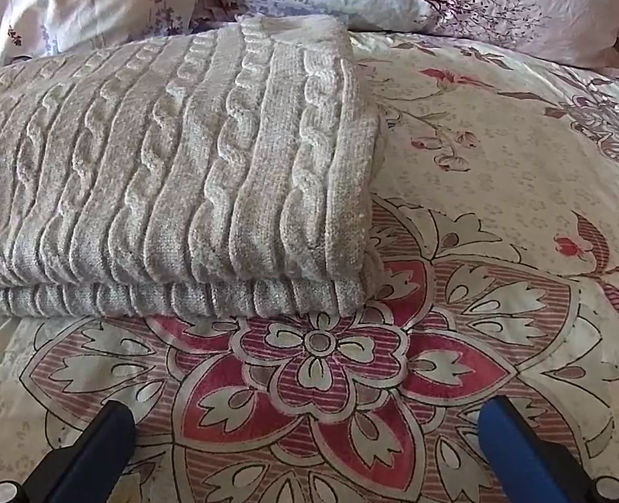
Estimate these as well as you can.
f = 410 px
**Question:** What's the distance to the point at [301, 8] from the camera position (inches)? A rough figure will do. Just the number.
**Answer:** 12

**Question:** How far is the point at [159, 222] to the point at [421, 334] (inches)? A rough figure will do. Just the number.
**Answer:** 3

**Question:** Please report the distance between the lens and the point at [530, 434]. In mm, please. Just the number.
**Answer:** 81

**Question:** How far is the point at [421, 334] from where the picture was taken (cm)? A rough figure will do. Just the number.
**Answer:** 13

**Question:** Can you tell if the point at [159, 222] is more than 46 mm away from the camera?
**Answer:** Yep

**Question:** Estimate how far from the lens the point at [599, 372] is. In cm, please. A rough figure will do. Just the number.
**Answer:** 11

